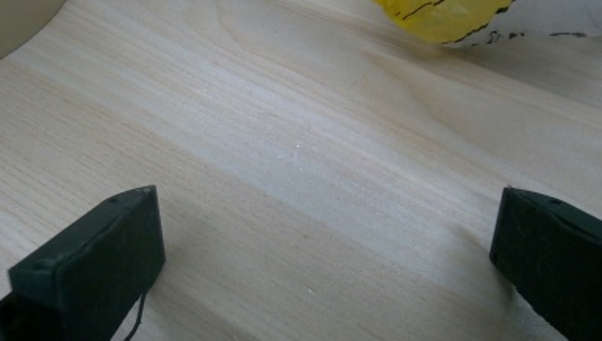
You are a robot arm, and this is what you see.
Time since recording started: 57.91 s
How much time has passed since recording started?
57.91 s
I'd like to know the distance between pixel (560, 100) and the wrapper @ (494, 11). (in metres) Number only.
0.049
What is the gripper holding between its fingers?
Nothing
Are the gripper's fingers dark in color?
Yes
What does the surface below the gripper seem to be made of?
Wood
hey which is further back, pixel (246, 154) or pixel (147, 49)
pixel (147, 49)
